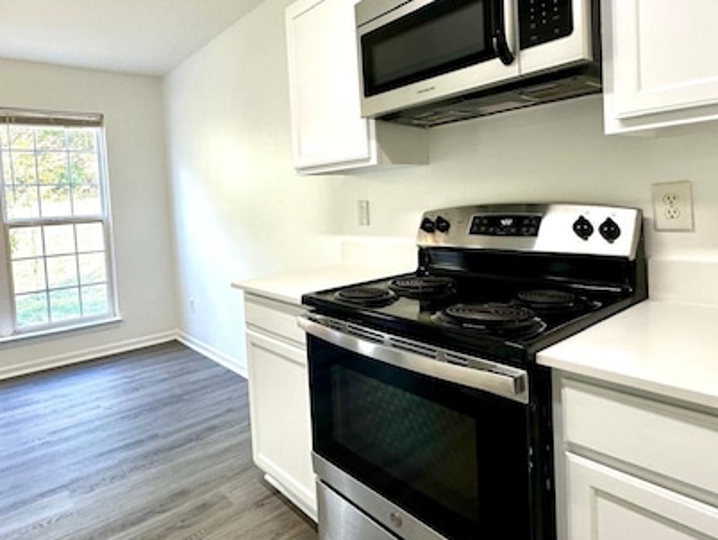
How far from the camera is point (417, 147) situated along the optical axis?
188 centimetres

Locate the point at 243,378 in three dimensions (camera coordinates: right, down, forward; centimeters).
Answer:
(-84, 76, 346)

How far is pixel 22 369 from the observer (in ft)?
12.0

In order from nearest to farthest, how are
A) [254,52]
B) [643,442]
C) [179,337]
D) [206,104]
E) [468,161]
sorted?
[643,442]
[468,161]
[254,52]
[206,104]
[179,337]

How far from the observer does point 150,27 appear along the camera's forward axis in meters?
2.93

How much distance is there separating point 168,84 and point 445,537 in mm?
4015

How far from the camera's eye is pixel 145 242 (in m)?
4.21

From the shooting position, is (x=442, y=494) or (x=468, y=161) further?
(x=468, y=161)

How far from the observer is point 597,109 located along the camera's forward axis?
146cm

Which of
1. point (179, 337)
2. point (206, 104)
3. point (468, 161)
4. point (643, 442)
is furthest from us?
point (179, 337)

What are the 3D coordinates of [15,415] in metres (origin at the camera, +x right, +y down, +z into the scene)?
(-2.18, 0.91, 2.94)

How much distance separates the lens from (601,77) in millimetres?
1284

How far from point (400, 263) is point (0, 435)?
2.52 m

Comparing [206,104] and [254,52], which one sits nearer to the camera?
[254,52]

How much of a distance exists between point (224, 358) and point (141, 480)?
1.49 meters

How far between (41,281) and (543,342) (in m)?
4.02

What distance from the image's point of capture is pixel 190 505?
2071 millimetres

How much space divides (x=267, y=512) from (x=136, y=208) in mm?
3069

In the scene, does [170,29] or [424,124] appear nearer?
[424,124]

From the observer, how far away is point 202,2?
2.63 meters

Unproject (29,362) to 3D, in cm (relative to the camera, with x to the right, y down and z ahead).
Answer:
(-265, 73, 369)

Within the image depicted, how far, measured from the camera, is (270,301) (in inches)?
74.4

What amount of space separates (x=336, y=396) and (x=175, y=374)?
2403 millimetres
